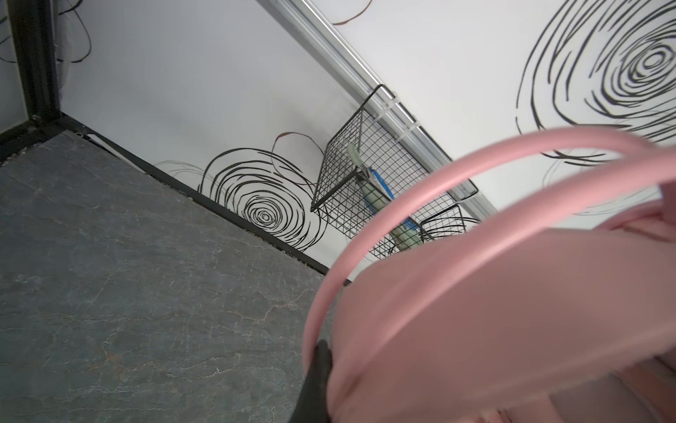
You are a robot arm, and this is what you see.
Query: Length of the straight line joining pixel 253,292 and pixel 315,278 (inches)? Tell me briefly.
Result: 7.1 inches or so.
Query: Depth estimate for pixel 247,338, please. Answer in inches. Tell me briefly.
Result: Maybe 18.4 inches.
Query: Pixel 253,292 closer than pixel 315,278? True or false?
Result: True
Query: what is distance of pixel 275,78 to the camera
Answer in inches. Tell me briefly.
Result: Looks like 15.2 inches.
